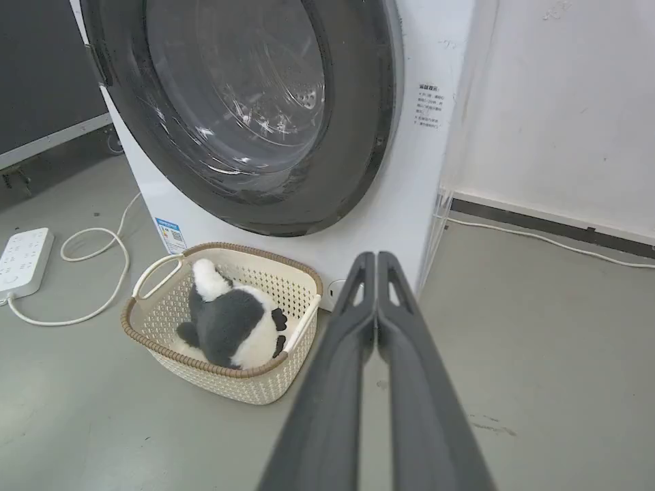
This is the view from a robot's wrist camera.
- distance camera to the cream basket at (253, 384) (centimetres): 52.0
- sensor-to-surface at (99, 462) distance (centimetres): 54.3
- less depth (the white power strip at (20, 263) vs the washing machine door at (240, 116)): washing machine door
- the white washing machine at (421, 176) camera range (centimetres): 42.9
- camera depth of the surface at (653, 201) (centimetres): 74.5
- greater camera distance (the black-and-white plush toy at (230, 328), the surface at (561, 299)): surface at (561, 299)
